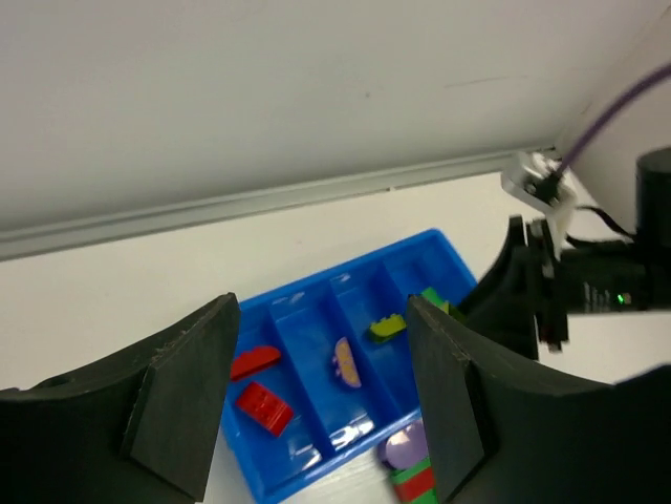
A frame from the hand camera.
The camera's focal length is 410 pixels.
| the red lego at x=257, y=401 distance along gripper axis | 8 centimetres |
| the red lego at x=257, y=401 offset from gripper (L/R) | left: 8 centimetres |
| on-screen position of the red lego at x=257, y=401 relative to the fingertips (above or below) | below |
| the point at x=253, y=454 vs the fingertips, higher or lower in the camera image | lower |
